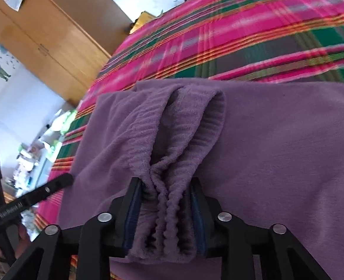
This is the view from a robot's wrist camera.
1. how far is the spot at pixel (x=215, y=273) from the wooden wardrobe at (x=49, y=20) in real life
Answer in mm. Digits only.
1376
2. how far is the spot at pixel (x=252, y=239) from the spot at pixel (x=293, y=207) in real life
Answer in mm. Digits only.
40
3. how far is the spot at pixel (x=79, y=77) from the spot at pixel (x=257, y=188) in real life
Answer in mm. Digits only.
1472
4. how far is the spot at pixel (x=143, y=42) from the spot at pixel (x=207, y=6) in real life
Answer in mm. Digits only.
204
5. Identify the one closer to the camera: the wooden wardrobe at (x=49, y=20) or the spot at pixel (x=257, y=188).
spot at pixel (x=257, y=188)
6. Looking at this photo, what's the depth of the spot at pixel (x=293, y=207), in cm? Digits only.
8.4
